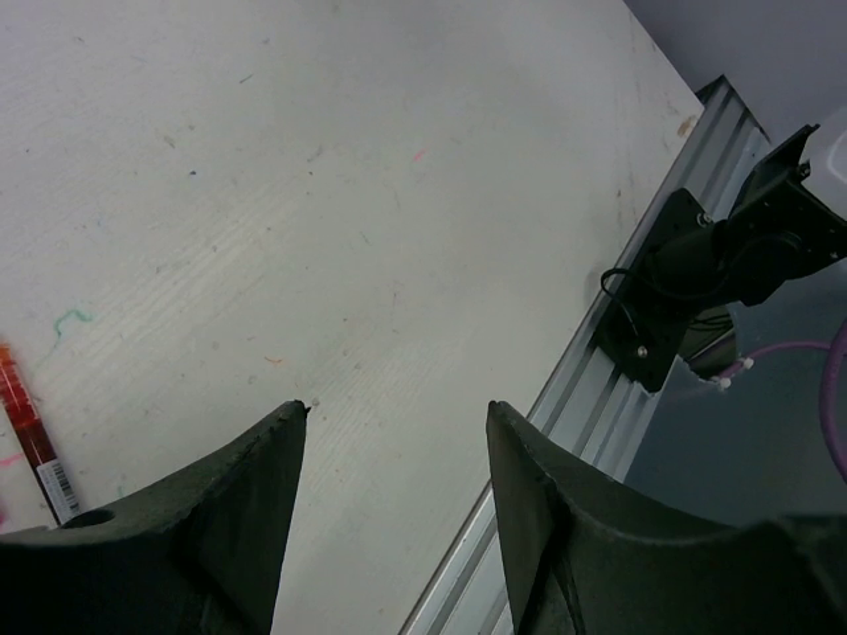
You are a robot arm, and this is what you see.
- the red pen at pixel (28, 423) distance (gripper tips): 17.5 cm
